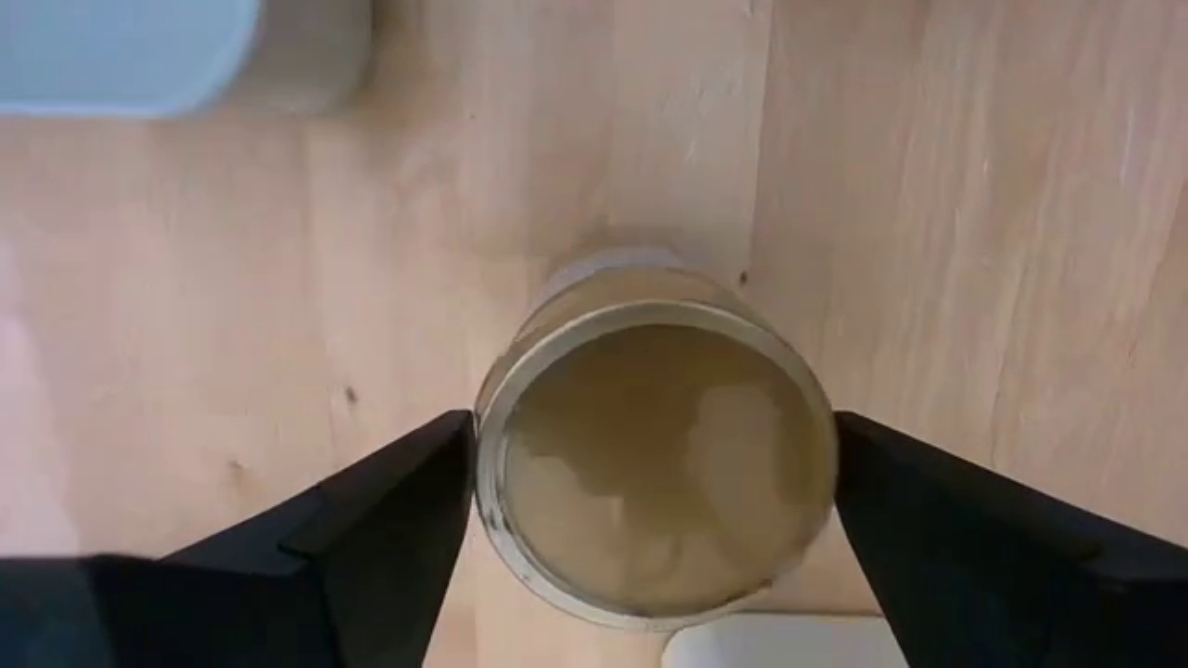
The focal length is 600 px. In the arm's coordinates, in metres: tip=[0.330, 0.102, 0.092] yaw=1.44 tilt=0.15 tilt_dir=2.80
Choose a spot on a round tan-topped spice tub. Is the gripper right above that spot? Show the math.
Round tan-topped spice tub: pixel (654, 455)
Where the gripper would land: (654, 445)
Gap right in the image: about -0.002 m
Gap up in the image: about 0.004 m
Image right, in the arm's axes = (cos(yaw), sin(yaw)) = (cos(1.44), sin(1.44)) = (0.130, 0.991)
Image up, in the arm's axes = (-sin(yaw), cos(yaw)) = (-0.991, 0.130)
Move = gap right * image right + gap up * image up = -0.002 * (0.130, 0.991) + 0.004 * (-0.991, 0.130) = (-0.004, -0.001) m
Goal = tip + move = (0.330, 0.102) + (-0.004, -0.001) = (0.326, 0.101) m
Length of the move = sqrt((-0.004)^2 + (-0.001)^2) = 0.004 m
Lined up (within 0.02 m)? 0.004 < 0.02, so yes
